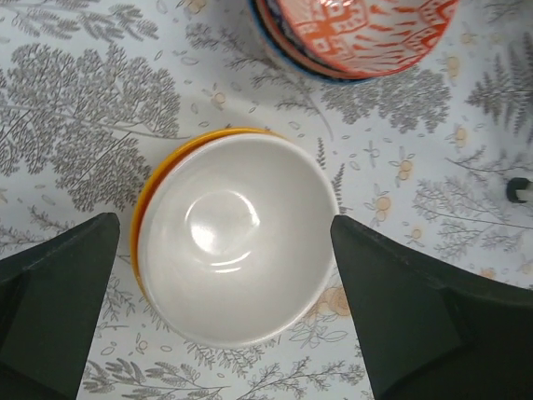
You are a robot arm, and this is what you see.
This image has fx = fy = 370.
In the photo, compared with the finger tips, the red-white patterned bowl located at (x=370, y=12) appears higher.
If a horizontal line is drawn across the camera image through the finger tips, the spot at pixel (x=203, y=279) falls below it.
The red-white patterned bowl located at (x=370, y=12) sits 17.1 cm from the gripper's fingertips.
